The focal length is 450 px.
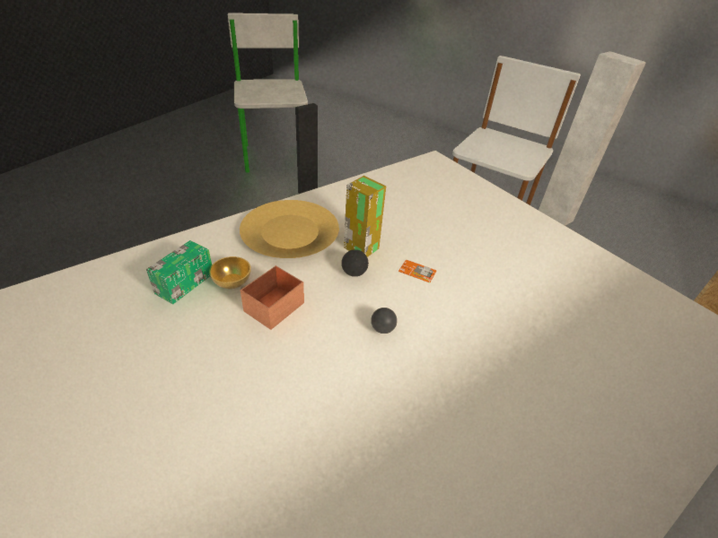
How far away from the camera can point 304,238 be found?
1205 millimetres

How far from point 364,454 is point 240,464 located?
0.209 m

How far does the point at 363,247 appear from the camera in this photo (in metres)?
1.134

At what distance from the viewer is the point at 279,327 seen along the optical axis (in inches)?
38.17

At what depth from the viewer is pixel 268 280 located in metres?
1.020

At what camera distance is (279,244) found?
1.178m

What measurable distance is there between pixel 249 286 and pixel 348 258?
0.240 metres

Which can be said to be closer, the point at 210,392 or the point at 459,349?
the point at 210,392

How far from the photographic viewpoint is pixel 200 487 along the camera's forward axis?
71.2cm

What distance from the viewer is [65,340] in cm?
91.1

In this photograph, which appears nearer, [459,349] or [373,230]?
[459,349]

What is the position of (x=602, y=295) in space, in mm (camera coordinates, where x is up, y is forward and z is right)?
(-66, 1110, 605)

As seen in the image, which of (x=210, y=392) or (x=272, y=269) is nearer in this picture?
(x=210, y=392)

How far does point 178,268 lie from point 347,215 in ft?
1.355

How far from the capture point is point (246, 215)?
1.241 metres

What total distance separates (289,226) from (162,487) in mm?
715

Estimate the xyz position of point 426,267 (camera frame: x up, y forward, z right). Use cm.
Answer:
(0.3, 114.8, 17.4)
